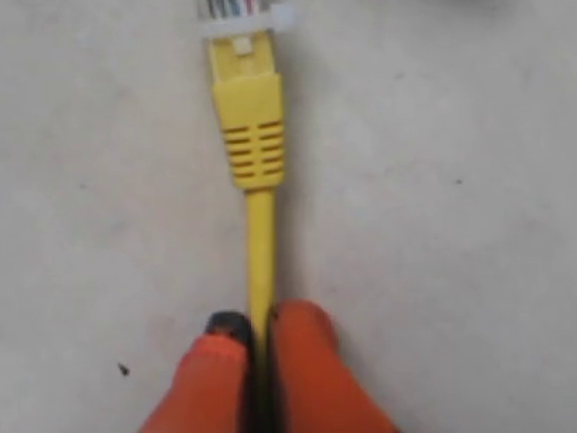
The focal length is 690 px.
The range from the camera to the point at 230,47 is 109mm.
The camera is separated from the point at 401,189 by 136mm.
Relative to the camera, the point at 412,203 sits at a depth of 137mm.
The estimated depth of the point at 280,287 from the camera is 136mm.
